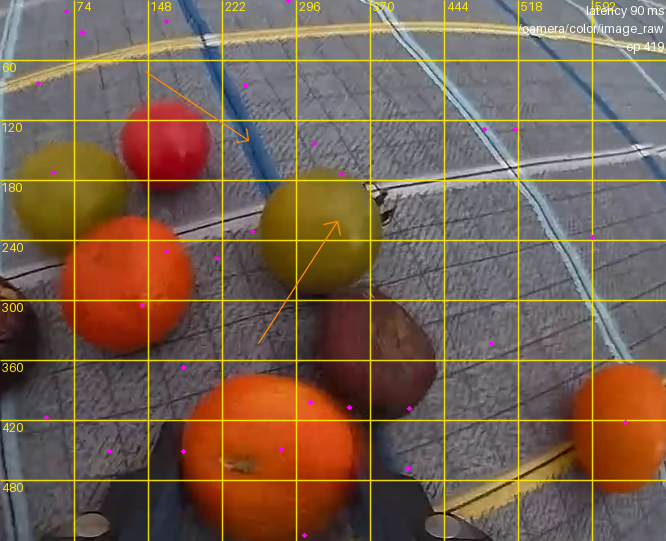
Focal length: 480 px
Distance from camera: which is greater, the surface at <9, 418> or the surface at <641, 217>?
The surface at <641, 217>.
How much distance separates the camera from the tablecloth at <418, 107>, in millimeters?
Approximately 206 mm.
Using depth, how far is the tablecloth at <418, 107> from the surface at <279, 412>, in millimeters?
Approximately 157 mm.
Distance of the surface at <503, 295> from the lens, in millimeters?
Approximately 161 mm.
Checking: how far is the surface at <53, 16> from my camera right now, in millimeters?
Approximately 218 mm.
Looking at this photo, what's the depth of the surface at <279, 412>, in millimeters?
Approximately 99 mm.
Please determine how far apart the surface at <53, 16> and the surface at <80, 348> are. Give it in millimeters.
Approximately 214 mm.
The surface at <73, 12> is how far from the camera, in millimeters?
Approximately 221 mm.
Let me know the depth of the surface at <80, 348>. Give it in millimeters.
Approximately 126 mm.
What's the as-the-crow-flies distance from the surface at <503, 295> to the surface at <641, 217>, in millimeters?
Approximately 106 mm.
